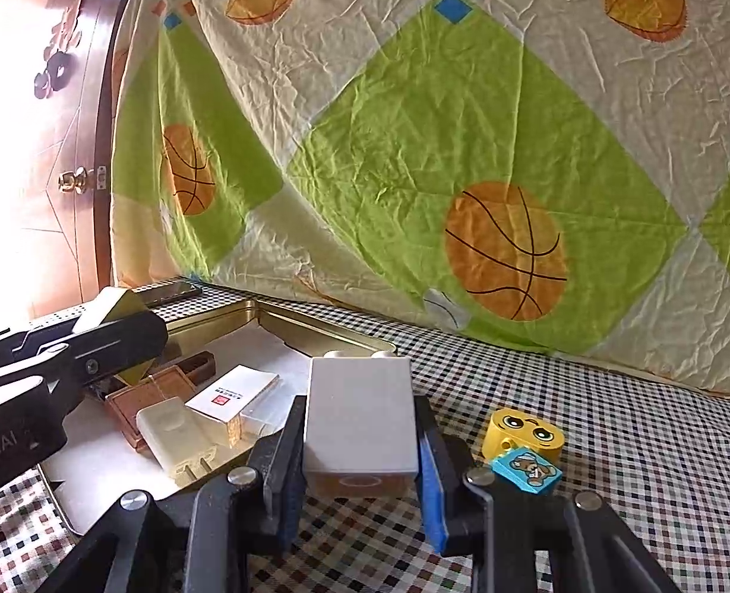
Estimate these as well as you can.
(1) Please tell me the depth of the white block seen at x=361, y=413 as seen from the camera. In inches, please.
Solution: 3.9 inches
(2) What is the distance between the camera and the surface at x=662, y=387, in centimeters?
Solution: 34.8 centimeters
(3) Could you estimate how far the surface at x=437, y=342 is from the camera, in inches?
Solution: 17.9 inches
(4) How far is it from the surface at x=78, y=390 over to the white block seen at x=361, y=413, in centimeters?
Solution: 8.7 centimeters
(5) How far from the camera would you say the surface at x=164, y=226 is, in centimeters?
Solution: 60.7 centimeters
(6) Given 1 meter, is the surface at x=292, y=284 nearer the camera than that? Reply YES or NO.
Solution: YES
